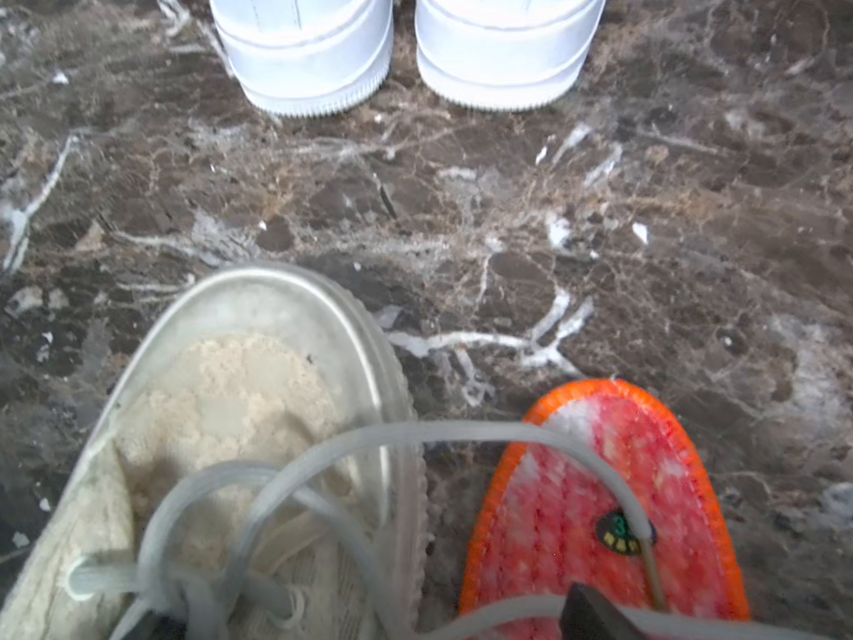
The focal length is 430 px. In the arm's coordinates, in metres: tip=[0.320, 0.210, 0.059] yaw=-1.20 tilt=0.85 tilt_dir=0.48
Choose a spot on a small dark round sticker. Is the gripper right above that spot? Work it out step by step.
Small dark round sticker: at (614, 532)
Spot straight below the gripper: (384, 602)
Error right in the picture ≈ 0.066 m
Error up in the picture ≈ 0.016 m
Picture right, in the arm's axes = (cos(yaw), sin(yaw)) = (cos(-1.20), sin(-1.20)) = (0.362, -0.932)
Picture up, in the arm's axes = (-sin(yaw), cos(yaw)) = (0.932, 0.362)
Move = error right × picture right + error up × picture up = 0.066 × (0.362, -0.932) + 0.016 × (0.932, 0.362) = (0.039, -0.056) m
Target = tip + move = (0.320, 0.210) + (0.039, -0.056) = (0.359, 0.154) m
Length of the move = √(0.039² + (-0.056)²) = 0.068 m
Lined up (within 0.02 m)? 0.068 ≥ 0.02, so no
